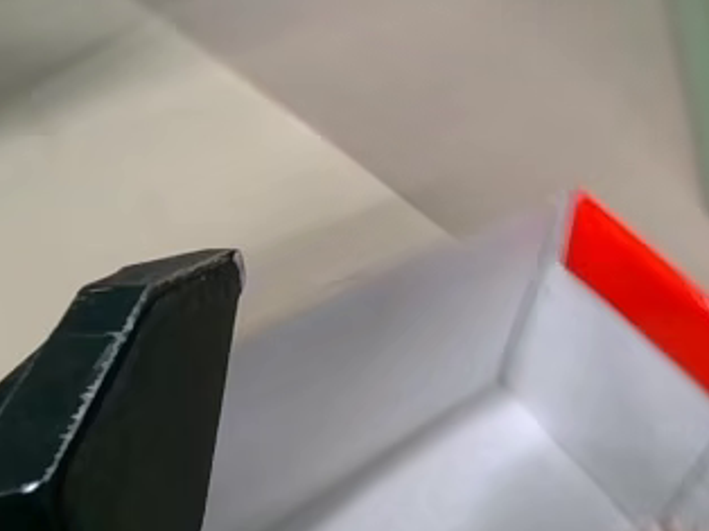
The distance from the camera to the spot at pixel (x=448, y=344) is 25 centimeters.
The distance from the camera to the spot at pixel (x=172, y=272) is 9 centimeters.
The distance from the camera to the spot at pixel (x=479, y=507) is 26 centimeters.
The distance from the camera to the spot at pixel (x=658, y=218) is 37 centimeters.
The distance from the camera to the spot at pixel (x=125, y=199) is 33 centimeters.
